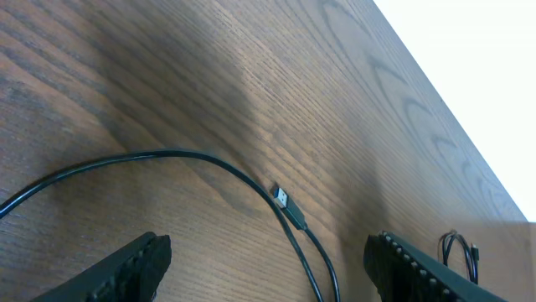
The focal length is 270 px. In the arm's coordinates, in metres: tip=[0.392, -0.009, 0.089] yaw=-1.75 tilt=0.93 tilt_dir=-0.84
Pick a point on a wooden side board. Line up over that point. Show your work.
Wooden side board: at (281, 85)
Where the gripper would land: (167, 231)
Offset right in the picture ≈ 0.090 m
Offset up in the picture ≈ 0.127 m
Picture right, in the arm's axes = (cos(yaw), sin(yaw)) = (cos(-1.75), sin(-1.75)) = (-0.178, -0.984)
Picture up, in the arm's axes = (-sin(yaw), cos(yaw)) = (0.984, -0.178)
Move = offset right · picture right + offset up · picture up = 0.090 · (-0.178, -0.984) + 0.127 · (0.984, -0.178) = (0.109, -0.111) m
New position = tip + move = (0.392, -0.009) + (0.109, -0.111) = (0.501, -0.120) m
Distance to move = √(0.109² + (-0.111)²) = 0.156 m
Lined up already (within 0.02 m)? 0.156 ≥ 0.02, so no
